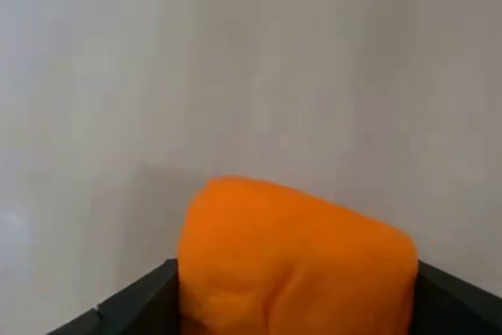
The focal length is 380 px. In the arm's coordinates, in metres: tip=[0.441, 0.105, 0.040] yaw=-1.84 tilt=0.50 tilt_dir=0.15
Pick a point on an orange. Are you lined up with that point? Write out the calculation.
Orange: pixel (298, 269)
Going straight down, the gripper lands at: (295, 273)
Offset right in the picture ≈ 0.004 m
Offset up in the picture ≈ 0.003 m
Picture right, in the arm's axes = (cos(yaw), sin(yaw)) = (cos(-1.84), sin(-1.84)) = (-0.266, -0.964)
Picture up, in the arm's axes = (-sin(yaw), cos(yaw)) = (0.964, -0.266)
Move = offset right × picture right + offset up × picture up = 0.004 × (-0.266, -0.964) + 0.003 × (0.964, -0.266) = (0.002, -0.005) m
Target = tip + move = (0.441, 0.105) + (0.002, -0.005) = (0.443, 0.100) m
Length of the move = √(0.002² + (-0.005)²) = 0.005 m
Lined up (within 0.02 m)? 0.005 < 0.02, so yes
